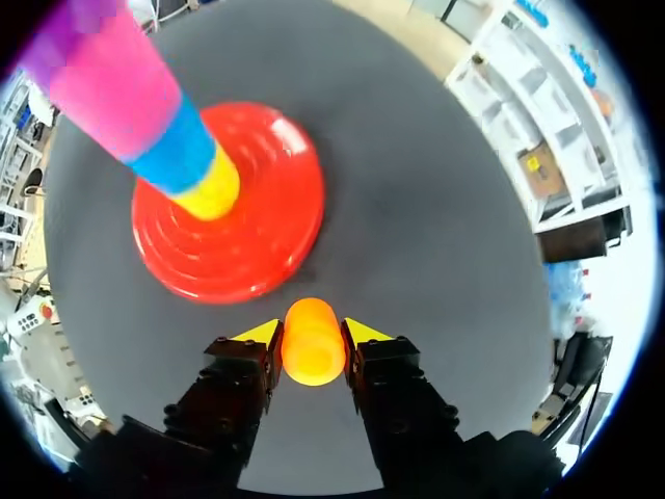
Question: Which would the camera see as farther away: the spot at [245, 218] or the orange cylinder @ [313, 348]?
Answer: the spot at [245, 218]

Question: Depth-wise, the spot at [304, 413] or the spot at [485, 164]: which comes first?
Answer: the spot at [304, 413]

Question: I'd like to know the distance between the orange cylinder @ [313, 348] and the spot at [469, 155].
Answer: 26.3 cm

Question: Need to know how much deeper the spot at [148, 314] is than the spot at [184, 100].
Answer: 8.9 cm

Question: Which has the lower depth value, the spot at [195, 309] or the spot at [469, 155]?
Answer: the spot at [195, 309]

